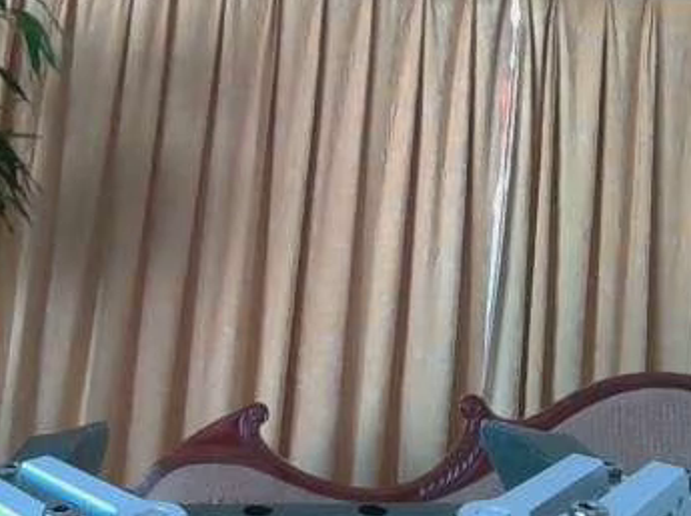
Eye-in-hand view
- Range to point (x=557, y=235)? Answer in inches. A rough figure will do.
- approx. 107 inches
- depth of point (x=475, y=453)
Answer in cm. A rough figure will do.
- approx. 206 centimetres
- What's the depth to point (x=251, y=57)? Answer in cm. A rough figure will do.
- approx. 269 centimetres
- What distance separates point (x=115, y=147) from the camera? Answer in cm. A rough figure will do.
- approx. 262 centimetres
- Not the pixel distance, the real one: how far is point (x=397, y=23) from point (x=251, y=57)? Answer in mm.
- approx. 516 millimetres
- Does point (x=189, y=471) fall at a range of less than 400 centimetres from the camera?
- yes
